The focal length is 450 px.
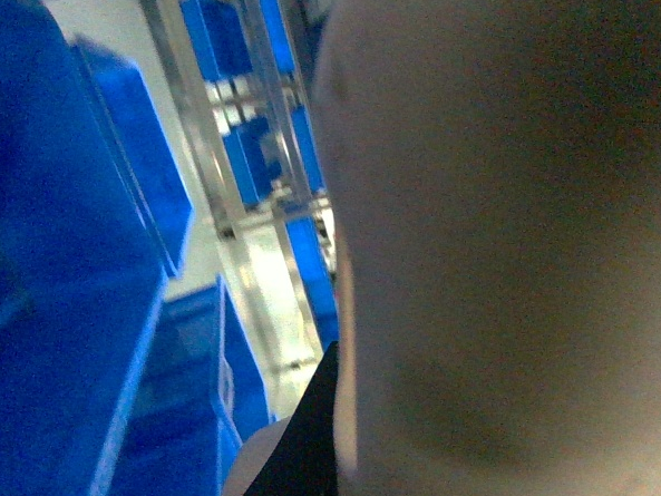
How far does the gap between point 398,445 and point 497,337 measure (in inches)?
0.97

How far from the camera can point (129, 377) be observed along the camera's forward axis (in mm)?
360

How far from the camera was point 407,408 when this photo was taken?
67 millimetres

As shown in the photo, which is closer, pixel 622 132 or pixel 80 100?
pixel 622 132

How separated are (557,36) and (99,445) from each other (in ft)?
1.094

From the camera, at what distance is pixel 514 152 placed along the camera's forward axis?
0.051m

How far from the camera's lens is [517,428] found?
61mm

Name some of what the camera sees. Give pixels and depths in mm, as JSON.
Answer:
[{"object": "beige tray", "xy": [497, 232], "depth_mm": 54}]

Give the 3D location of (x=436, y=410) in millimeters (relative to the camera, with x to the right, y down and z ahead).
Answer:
(15, 24, 64)

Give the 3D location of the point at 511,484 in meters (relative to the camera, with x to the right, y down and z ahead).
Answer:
(0.026, 0.034, 0.064)

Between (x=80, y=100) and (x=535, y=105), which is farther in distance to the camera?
(x=80, y=100)

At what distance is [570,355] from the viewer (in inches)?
2.19

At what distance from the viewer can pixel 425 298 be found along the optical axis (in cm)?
6.1

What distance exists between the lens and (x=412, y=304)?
0.205ft

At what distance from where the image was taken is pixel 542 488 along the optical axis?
0.063 metres

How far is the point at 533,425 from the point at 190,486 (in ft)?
1.923

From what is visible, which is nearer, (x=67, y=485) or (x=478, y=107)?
(x=478, y=107)
